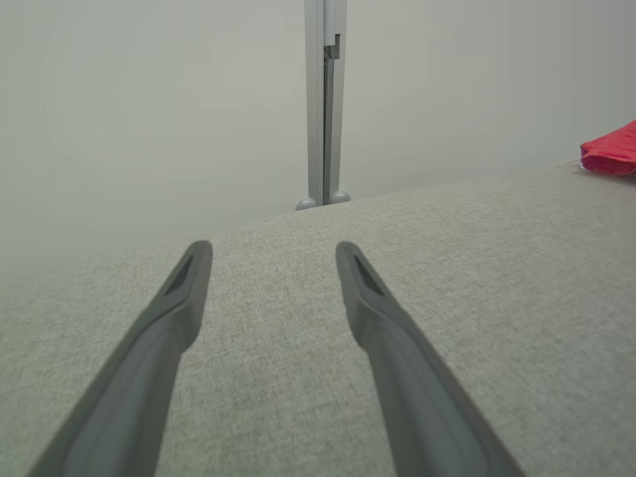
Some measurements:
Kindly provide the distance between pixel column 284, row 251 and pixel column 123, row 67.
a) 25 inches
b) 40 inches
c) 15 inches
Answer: c)
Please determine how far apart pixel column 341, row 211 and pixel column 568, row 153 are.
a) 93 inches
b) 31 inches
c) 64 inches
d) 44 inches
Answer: b)
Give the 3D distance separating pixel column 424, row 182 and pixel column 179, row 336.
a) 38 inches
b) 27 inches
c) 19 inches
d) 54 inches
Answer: b)
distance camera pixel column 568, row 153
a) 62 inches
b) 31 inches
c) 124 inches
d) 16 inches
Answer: b)
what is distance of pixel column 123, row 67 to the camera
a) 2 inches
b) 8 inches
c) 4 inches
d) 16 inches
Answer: d)
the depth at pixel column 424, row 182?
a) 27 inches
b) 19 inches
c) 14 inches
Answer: a)
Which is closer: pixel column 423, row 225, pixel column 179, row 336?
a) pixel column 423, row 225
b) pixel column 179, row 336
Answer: b)
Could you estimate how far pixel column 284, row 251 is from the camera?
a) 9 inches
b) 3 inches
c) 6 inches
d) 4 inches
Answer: a)
